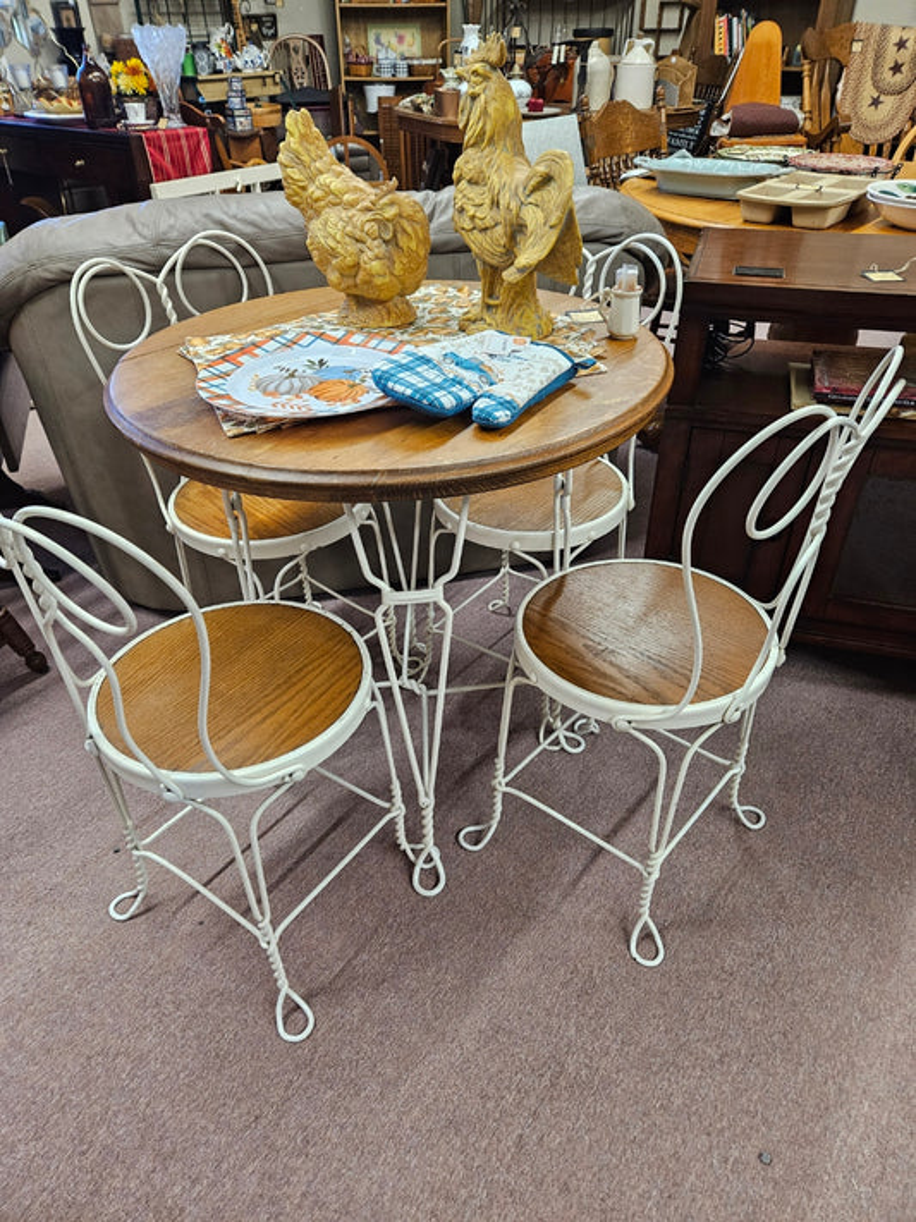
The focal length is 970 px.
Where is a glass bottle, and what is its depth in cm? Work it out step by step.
Position in the image: (95, 93)
Opposite edges: (85, 47), (103, 126)
Span in pixels = √((103 − 85)² + (126 − 47)²) = 81 px
Physical span ≈ 26.0 cm
Distance = focal length × physical span ÷ span in pixels = 970 × 26.0 ÷ 81 = 311.4 cm
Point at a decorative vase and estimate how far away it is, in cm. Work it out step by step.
Position in the image: (164, 64)
Opposite edges: (157, 26), (176, 126)
Span in pixels = √((176 − 157)² + (126 − 26)²) = 102 px
Physical span ≈ 31.9 cm
Distance = focal length × physical span ÷ span in pixels = 970 × 31.9 ÷ 102 = 303.4 cm
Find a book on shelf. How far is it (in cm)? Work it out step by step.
Position in the image: (854, 375)
Opposite edges: (812, 373), (915, 378)
Span in pixels = √((915 − 812)² + (378 − 373)²) = 103 px
Physical span ≈ 16.1 cm
Distance = focal length × physical span ÷ span in pixels = 970 × 16.1 ÷ 103 = 151.6 cm
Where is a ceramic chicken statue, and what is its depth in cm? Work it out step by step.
Position in the image: (509, 203)
Opposite edges: (485, 42), (533, 337)
Span in pixels = √((533 − 485)² + (337 − 42)²) = 299 px
Physical span ≈ 36.2 cm
Distance = focal length × physical span ÷ span in pixels = 970 × 36.2 ÷ 299 = 117.4 cm
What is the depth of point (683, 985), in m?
1.210
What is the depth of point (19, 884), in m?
1.335
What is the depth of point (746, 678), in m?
1.103
